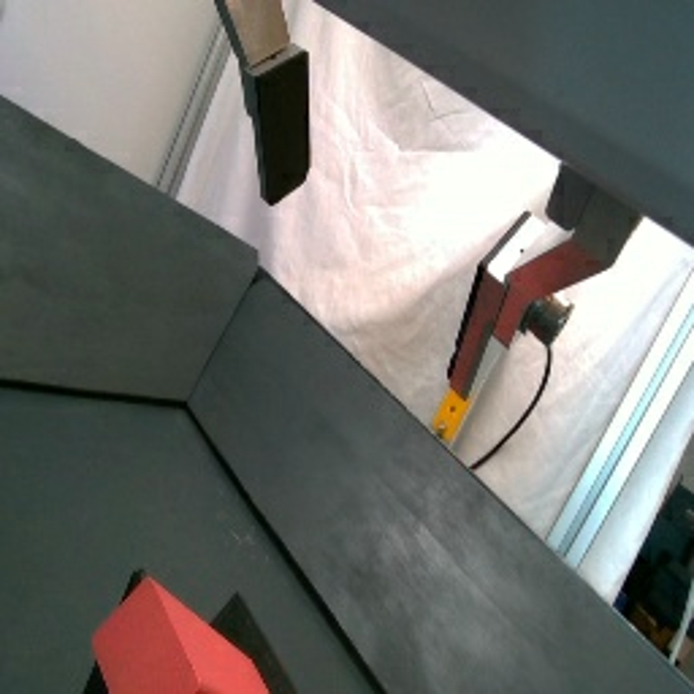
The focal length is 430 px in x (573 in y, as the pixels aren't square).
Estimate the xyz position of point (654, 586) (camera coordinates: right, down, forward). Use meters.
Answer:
(2.394, 1.348, 3.187)

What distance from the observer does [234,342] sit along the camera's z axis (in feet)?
1.976

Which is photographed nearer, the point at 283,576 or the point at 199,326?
the point at 283,576

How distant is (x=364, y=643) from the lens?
392mm

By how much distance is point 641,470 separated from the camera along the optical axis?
0.478 metres

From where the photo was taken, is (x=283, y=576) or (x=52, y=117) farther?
(x=52, y=117)

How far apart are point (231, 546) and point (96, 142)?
0.751 meters

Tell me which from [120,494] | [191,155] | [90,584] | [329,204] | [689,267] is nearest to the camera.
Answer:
[90,584]

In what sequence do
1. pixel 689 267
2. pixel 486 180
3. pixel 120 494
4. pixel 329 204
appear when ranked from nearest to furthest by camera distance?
1. pixel 120 494
2. pixel 689 267
3. pixel 486 180
4. pixel 329 204

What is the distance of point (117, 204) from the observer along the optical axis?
49.3 cm

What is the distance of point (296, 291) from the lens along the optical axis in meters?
0.738

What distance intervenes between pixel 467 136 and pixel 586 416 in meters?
0.363

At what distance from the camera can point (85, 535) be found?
0.318m

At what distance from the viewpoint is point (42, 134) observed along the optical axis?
1.408 feet

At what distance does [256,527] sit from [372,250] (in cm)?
38.4

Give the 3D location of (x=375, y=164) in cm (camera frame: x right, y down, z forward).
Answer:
(6.4, -24.2, 73.7)

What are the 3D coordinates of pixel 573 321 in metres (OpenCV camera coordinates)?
(0.305, -0.028, 0.549)

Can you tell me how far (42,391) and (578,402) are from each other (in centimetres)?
60.4

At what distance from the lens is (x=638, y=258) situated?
525mm

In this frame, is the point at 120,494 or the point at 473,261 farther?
the point at 473,261

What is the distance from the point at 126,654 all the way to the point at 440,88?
28.88 inches

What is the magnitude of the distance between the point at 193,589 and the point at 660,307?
55.9cm

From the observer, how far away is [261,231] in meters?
0.808
